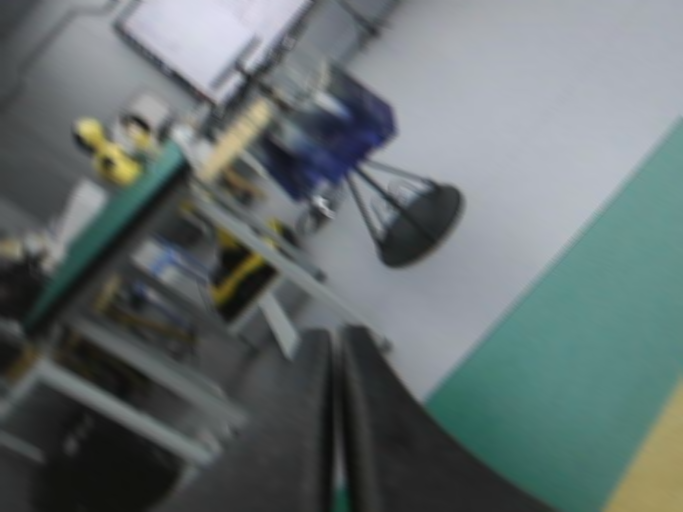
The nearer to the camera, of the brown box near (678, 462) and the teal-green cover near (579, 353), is the brown box.
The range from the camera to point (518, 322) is 65 cm.
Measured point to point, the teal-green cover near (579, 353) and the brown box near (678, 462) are 14 cm apart.
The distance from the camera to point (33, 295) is 221 cm.
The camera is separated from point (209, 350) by 382 cm.
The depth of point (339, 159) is 257 cm.
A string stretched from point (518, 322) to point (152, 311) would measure 379 cm.
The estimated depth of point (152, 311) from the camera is 410 cm.
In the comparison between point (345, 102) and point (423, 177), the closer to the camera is point (345, 102).
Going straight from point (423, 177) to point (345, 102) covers 68 cm.
